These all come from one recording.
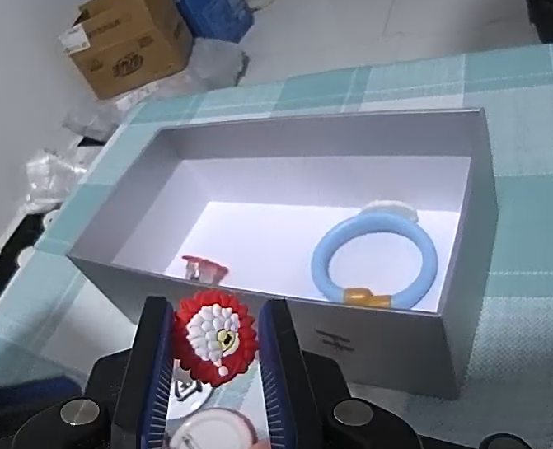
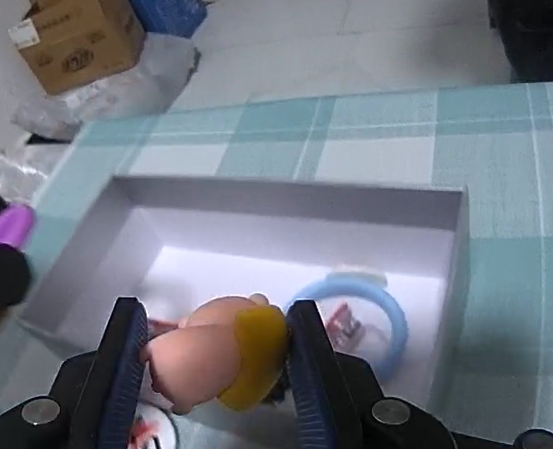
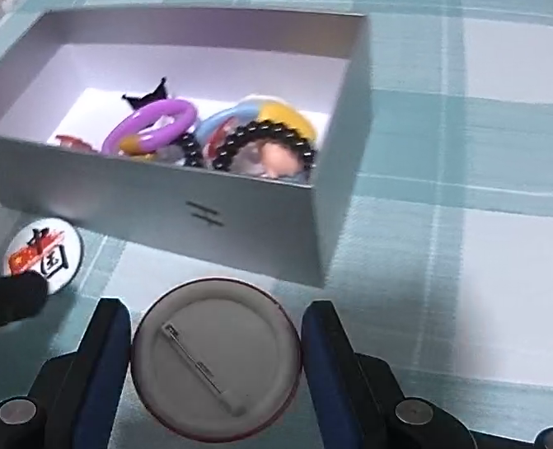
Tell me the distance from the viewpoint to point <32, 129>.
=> 26.2 centimetres
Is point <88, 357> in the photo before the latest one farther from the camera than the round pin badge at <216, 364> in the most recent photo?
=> Nope
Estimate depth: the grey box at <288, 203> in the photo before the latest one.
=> 22.8 centimetres
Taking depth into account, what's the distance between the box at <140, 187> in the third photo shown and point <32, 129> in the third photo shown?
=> 12.7 centimetres
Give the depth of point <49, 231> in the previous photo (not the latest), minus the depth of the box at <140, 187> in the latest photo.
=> 16.7 centimetres
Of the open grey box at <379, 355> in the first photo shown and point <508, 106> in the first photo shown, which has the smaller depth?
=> The open grey box at <379, 355> in the first photo shown
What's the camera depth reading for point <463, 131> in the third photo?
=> 23.7 centimetres
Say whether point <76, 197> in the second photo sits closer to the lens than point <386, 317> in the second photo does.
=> Nope
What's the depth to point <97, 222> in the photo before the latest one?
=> 25.5 centimetres
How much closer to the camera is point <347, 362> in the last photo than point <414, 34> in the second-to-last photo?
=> 100.2 centimetres
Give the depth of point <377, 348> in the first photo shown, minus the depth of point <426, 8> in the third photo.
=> -12.8 centimetres
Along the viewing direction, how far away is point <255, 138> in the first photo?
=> 26.1 centimetres
